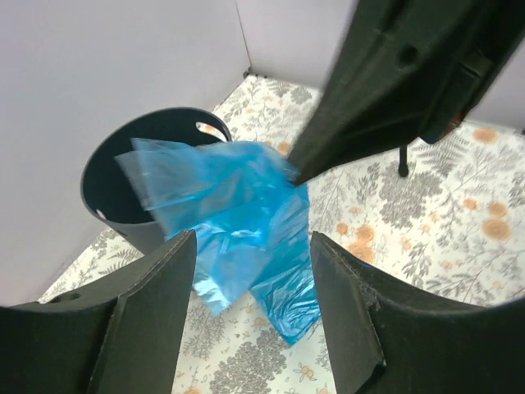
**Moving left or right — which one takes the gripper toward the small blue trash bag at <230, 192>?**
Left

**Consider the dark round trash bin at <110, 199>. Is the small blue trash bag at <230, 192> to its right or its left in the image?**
Right

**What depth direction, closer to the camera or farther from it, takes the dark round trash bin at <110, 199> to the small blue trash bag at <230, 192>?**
Closer

